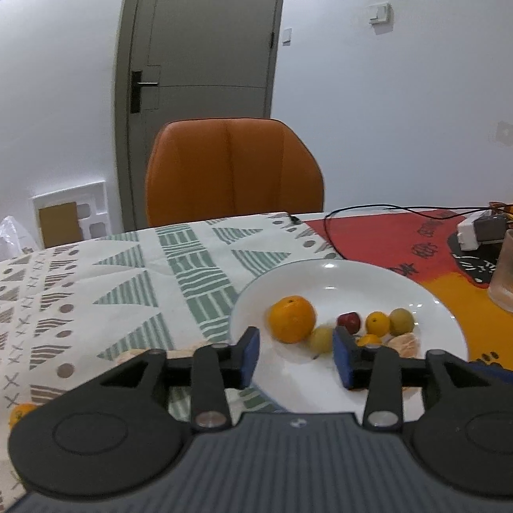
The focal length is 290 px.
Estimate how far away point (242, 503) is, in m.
0.036
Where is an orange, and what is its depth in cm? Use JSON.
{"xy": [293, 316], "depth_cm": 24.7}
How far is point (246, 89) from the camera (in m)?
1.447
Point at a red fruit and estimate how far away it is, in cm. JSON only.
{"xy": [354, 321], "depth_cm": 26.2}
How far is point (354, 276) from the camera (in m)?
0.317
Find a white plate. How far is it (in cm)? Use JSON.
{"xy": [308, 385], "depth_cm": 22.0}
